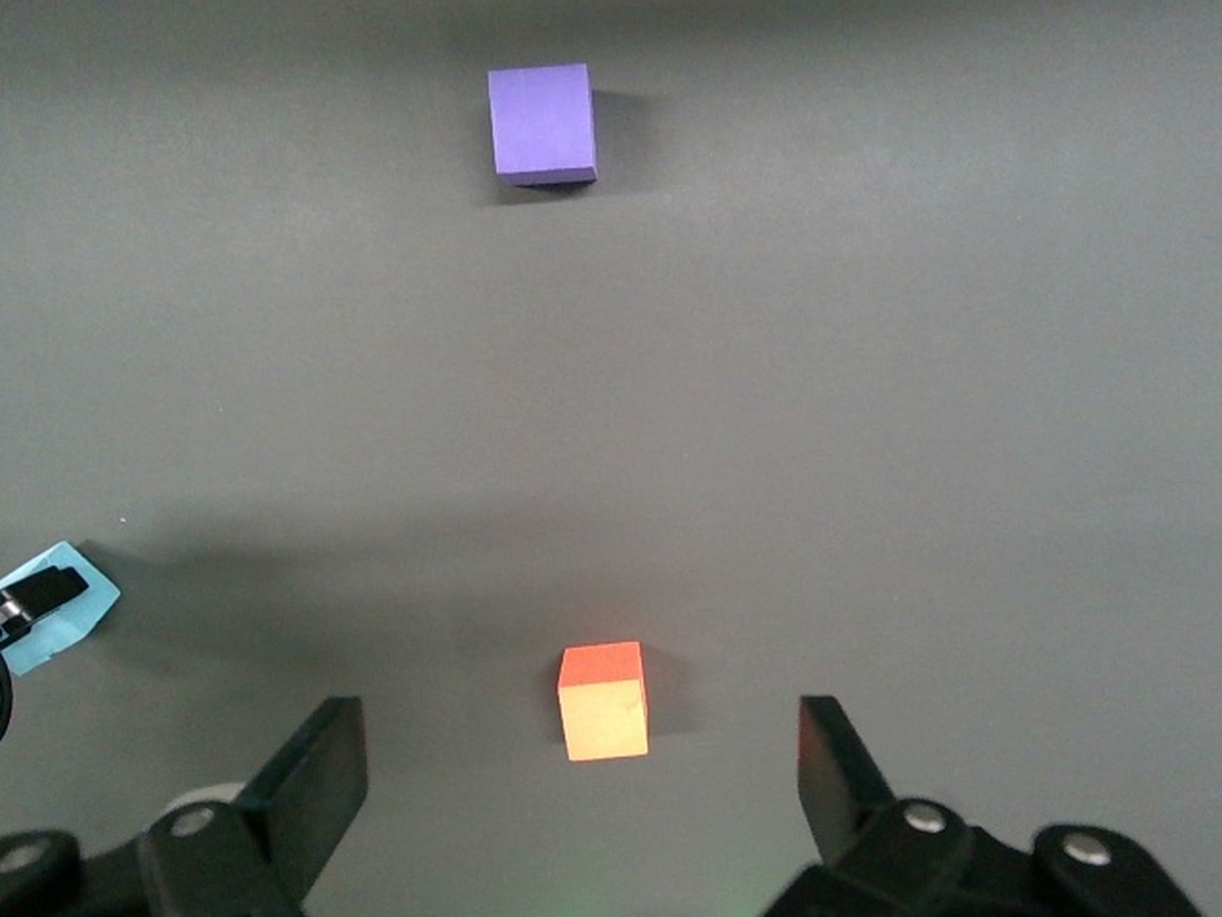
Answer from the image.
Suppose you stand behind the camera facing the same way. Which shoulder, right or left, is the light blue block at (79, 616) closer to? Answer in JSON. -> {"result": "left"}
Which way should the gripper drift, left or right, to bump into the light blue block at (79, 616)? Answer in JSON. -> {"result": "left"}
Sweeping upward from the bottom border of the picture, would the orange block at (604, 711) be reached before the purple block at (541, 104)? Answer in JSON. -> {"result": "yes"}
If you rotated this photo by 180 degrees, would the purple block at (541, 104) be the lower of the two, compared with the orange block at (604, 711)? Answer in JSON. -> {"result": "yes"}
